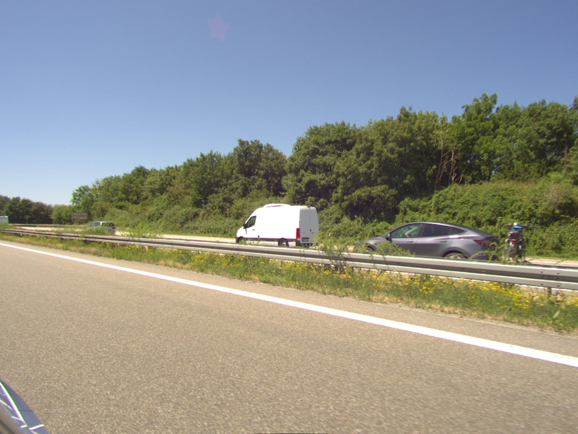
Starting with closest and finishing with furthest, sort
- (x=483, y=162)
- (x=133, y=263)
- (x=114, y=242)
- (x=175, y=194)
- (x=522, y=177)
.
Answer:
1. (x=133, y=263)
2. (x=114, y=242)
3. (x=522, y=177)
4. (x=483, y=162)
5. (x=175, y=194)

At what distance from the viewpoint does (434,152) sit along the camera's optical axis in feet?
121

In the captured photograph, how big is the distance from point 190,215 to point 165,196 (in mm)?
15730

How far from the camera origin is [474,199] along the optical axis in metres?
28.5

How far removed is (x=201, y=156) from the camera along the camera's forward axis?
56882 mm

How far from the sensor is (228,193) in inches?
2044

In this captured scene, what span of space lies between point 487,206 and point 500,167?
11751 mm

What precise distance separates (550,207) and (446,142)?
15.4m

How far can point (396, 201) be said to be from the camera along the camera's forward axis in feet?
109

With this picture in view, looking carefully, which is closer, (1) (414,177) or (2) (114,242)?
(2) (114,242)

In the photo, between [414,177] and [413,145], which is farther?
[414,177]

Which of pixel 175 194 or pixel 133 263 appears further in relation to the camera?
pixel 175 194

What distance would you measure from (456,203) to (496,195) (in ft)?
10.1

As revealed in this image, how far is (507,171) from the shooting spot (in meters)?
37.0

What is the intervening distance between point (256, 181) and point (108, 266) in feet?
135

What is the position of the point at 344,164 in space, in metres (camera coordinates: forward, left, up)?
(35.28, -5.48, 4.98)

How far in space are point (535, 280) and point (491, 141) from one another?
36.1 meters

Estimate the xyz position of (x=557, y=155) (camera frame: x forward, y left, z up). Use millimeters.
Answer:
(36269, -27291, 6049)

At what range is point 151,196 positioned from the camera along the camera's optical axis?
239 feet

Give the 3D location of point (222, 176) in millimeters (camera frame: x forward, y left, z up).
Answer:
(55284, 10149, 5986)

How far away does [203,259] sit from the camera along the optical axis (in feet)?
40.2

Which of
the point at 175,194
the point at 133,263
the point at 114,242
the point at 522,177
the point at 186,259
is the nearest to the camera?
the point at 186,259

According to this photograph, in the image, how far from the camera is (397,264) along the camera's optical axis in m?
7.62
